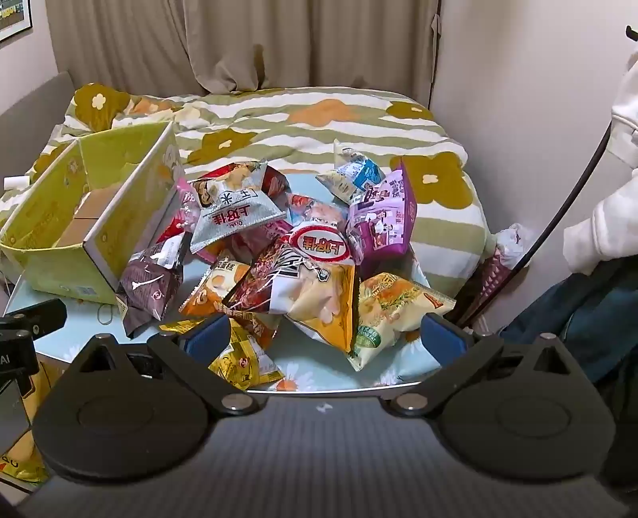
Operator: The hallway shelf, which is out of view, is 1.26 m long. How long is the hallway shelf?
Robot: The hallway shelf is 1.26 m long.
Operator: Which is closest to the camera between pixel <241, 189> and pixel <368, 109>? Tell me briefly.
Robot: Looks like pixel <241, 189>.
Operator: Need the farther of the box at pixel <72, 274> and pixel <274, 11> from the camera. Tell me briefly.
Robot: It's pixel <274, 11>.
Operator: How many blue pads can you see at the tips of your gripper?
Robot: Two blue pads
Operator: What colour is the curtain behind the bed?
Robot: Greyish brown
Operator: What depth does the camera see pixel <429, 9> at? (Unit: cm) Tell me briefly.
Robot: I'd estimate 102.6 cm.
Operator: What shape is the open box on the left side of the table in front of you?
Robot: The open box is rectangular.
